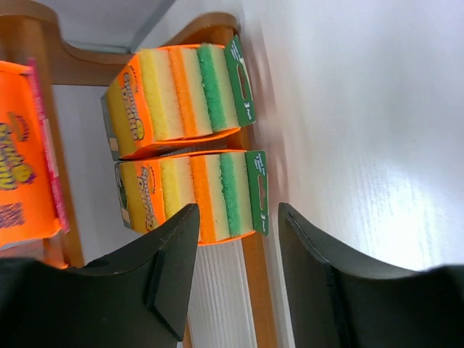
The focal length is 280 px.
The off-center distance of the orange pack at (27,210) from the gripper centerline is 12.5 centimetres to the left.
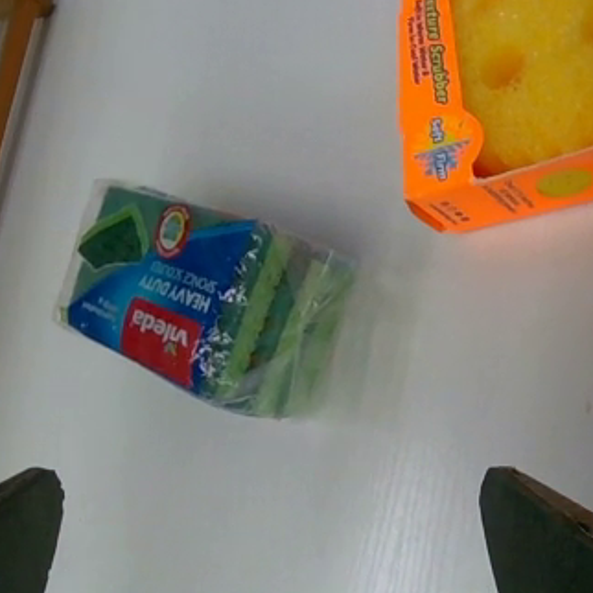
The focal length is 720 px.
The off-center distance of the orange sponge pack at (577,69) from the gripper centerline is 9.8 centimetres to the right.
